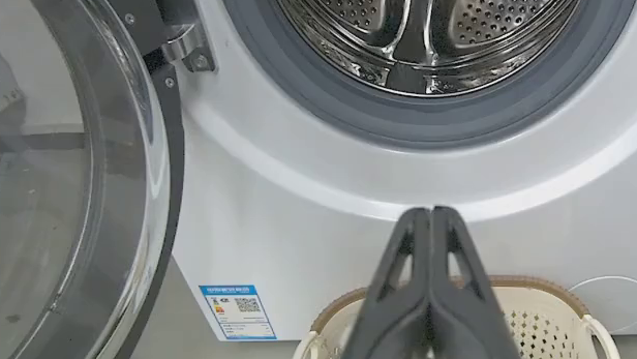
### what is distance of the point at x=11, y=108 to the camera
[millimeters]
337mm

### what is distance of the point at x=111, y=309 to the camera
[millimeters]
323mm

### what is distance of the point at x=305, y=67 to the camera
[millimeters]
474mm

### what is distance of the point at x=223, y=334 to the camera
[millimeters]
695mm

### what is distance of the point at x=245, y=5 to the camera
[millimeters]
442mm

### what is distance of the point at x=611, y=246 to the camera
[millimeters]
479mm

